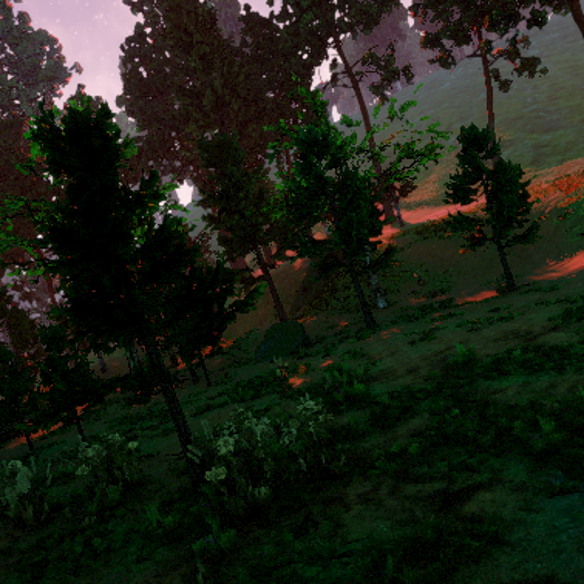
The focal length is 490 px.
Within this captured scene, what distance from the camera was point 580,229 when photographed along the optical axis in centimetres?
2424

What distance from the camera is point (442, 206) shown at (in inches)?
1979

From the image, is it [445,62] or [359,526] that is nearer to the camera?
[359,526]

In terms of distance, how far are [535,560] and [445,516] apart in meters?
1.06

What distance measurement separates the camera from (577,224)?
24.7 m

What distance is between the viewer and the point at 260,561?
4.62 metres

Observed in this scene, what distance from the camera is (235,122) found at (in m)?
53.8

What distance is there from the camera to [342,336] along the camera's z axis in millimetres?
22066

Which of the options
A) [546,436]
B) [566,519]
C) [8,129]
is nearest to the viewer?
[566,519]

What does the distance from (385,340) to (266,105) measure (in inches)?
1637

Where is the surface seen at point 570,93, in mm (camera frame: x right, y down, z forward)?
(33712, -23873, 66132)

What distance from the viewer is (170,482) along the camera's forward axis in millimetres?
8303

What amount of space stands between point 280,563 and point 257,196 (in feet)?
104

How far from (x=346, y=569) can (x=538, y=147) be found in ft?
191

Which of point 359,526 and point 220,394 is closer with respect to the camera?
point 359,526

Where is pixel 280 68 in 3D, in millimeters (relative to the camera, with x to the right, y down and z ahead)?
(-1364, -21267, 49709)

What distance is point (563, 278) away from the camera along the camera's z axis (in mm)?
18365

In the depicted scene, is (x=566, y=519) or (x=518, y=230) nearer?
(x=566, y=519)

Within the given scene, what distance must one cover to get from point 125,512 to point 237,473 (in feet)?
8.74

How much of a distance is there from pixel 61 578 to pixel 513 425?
581 cm

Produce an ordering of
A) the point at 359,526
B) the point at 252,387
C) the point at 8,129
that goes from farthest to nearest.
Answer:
the point at 8,129, the point at 252,387, the point at 359,526

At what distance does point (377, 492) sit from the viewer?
548 cm

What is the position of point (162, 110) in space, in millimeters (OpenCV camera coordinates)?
(-14442, -19800, 55322)
